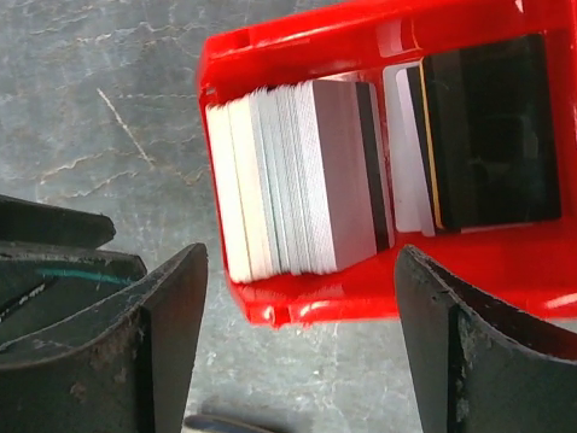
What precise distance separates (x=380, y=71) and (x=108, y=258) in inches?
6.18

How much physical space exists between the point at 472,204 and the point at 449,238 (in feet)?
0.066

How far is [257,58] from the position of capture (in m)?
0.193

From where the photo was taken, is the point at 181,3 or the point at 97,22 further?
the point at 97,22

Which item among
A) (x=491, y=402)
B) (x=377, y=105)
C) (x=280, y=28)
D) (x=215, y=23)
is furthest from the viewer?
(x=215, y=23)

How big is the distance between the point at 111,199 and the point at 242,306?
16.0 cm

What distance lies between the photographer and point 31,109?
13.59 inches

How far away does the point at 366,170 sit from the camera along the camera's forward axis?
0.755 ft

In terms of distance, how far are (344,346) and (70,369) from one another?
0.733 ft

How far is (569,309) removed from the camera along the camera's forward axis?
0.155 meters

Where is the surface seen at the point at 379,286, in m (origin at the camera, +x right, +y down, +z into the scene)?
(0.037, 0.028, 0.191)

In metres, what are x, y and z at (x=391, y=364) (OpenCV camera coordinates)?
(0.058, 0.083, 0.264)

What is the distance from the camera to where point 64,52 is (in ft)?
1.065

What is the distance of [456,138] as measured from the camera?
22.5 centimetres

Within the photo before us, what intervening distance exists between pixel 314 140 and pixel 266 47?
0.044 meters

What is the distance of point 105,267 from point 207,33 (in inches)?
6.11

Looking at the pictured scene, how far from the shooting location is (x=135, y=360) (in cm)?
9.0

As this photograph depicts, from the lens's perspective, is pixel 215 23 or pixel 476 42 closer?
pixel 476 42

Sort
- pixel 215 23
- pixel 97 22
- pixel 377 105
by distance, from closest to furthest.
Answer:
pixel 377 105 → pixel 215 23 → pixel 97 22

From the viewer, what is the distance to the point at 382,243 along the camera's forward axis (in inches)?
9.42

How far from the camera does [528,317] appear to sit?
0.088 m

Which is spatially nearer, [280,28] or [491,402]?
[491,402]

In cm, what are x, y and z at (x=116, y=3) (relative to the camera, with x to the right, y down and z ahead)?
(-11.0, -13.7, 30.1)
